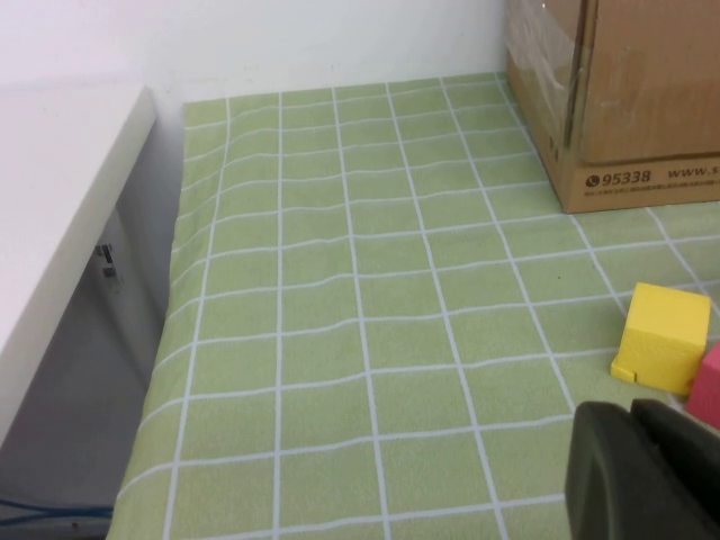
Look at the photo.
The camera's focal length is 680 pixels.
<question>How far apart are the yellow block at (664, 351) and the pink block at (707, 385) in real space, point to point? Report lengths in mm. Roughly is fine. Say it as you would aloud.</question>
<answer>Twenty-three millimetres.</answer>
<question>what is distance of the pink block at (707, 385) to the camera
Report lengths in mm. Roughly is fine. Say it as you would aloud.</question>
<answer>Three hundred eight millimetres.</answer>
<question>Compute the real length of the yellow block at (664, 351). Report lengths in mm. Roughly is fine. Say it as you would aloud.</question>
<answer>Forty-nine millimetres.</answer>
